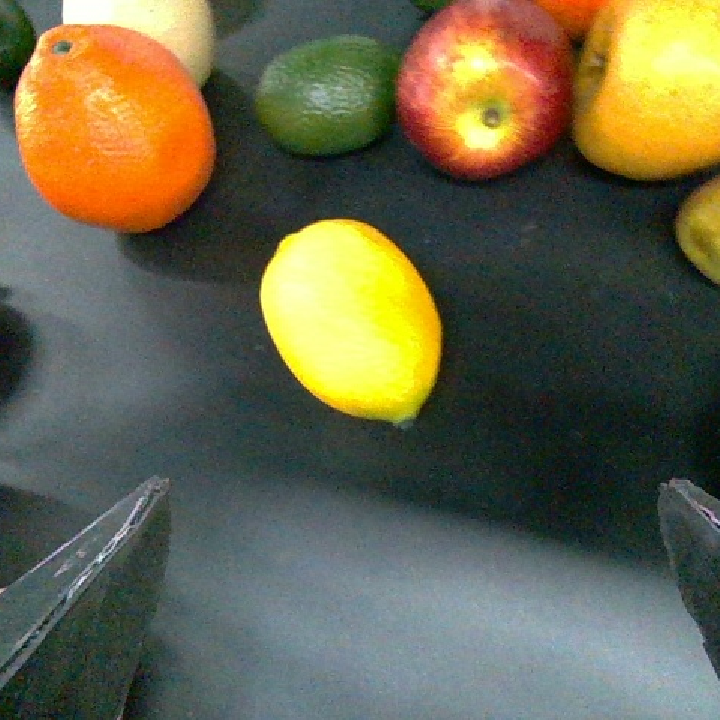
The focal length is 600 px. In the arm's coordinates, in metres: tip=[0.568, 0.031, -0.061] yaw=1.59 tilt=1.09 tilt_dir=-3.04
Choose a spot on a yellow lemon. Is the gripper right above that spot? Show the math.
Yellow lemon: at (351, 315)
Going straight down, the gripper lands at: (444, 632)
Offset right in the image ~ -0.025 m
Offset up in the image ~ 0.100 m
Image right, in the arm's axes = (cos(yaw), sin(yaw)) = (cos(1.59), sin(1.59)) = (-0.019, 1.000)
Image up, in the arm's axes = (-sin(yaw), cos(yaw)) = (-1.000, -0.019)
Move = offset right * image right + offset up * image up = -0.025 * (-0.019, 1.000) + 0.100 * (-1.000, -0.019) = (-0.100, -0.027) m
Goal = tip + move = (0.568, 0.031) + (-0.100, -0.027) = (0.468, 0.004) m
Distance to move = sqrt((-0.100)**2 + (-0.027)**2) = 0.104 m
Lined up (within 0.02 m)? 0.104 >= 0.02, so no
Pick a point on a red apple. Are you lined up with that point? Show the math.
Red apple: at (485, 81)
Going straight down, the gripper lands at: (444, 632)
Offset right in the image ~ 0.035 m
Offset up in the image ~ 0.212 m
Image right, in the arm's axes = (cos(yaw), sin(yaw)) = (cos(1.59), sin(1.59)) = (-0.019, 1.000)
Image up, in the arm's axes = (-sin(yaw), cos(yaw)) = (-1.000, -0.019)
Move = offset right * image right + offset up * image up = 0.035 * (-0.019, 1.000) + 0.212 * (-1.000, -0.019) = (-0.213, 0.031) m
Goal = tip + move = (0.568, 0.031) + (-0.213, 0.031) = (0.355, 0.062) m
Distance to move = sqrt((-0.213)**2 + 0.031**2) = 0.215 m
Lined up (within 0.02 m)? 0.215 >= 0.02, so no
